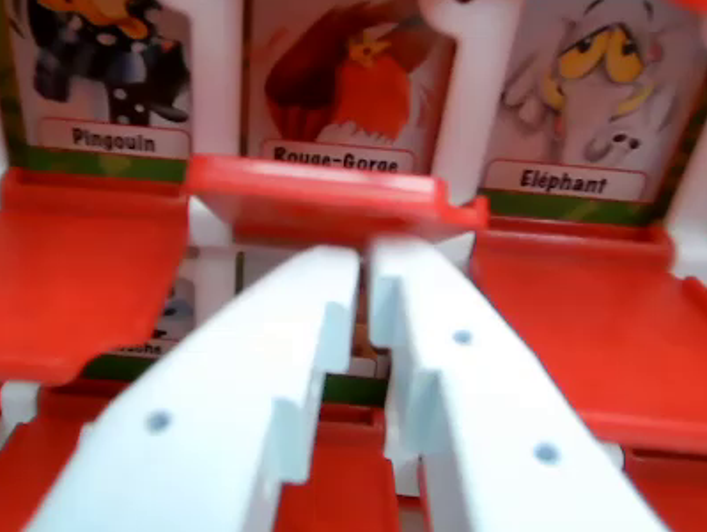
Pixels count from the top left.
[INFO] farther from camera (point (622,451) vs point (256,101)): point (622,451)
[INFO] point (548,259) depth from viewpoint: 8 cm
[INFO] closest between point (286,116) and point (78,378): point (286,116)
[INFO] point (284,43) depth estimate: 7 cm
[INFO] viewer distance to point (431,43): 7 cm
